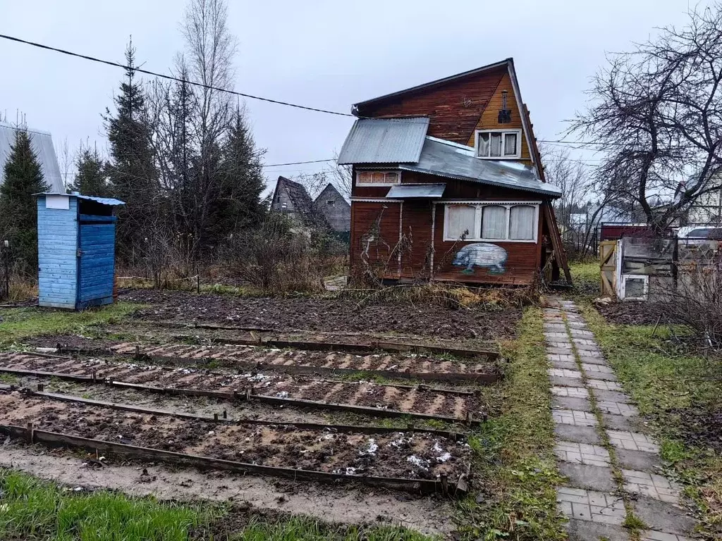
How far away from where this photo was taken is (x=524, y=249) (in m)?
14.4

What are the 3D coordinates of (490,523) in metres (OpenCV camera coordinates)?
(0.84, 1.63, 3.25)

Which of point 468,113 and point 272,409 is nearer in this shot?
point 272,409

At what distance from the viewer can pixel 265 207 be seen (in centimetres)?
2738

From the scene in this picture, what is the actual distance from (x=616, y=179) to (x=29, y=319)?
14776mm

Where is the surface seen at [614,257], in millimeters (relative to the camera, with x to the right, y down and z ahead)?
(6473, -333, 12828)

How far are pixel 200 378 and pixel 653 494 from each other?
492 cm

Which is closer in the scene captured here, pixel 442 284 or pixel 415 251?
pixel 442 284

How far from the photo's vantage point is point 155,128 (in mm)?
24906

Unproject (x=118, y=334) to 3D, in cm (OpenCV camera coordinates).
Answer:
(-427, 114, 886)

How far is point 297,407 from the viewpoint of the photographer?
5.32 metres

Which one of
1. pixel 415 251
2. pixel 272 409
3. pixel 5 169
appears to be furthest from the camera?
pixel 5 169

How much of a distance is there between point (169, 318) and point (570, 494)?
8837mm

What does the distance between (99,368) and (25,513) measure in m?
3.68

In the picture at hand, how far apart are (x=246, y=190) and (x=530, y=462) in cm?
2398

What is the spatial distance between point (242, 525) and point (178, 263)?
1374cm

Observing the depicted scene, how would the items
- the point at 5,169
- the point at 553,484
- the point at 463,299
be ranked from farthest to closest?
the point at 5,169
the point at 463,299
the point at 553,484

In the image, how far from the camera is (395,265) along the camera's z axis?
15836mm

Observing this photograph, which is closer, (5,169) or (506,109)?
(506,109)

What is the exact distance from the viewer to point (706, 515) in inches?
131

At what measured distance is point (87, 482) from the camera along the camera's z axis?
371 centimetres

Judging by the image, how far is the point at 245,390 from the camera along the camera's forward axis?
570 centimetres

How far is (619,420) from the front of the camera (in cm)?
505
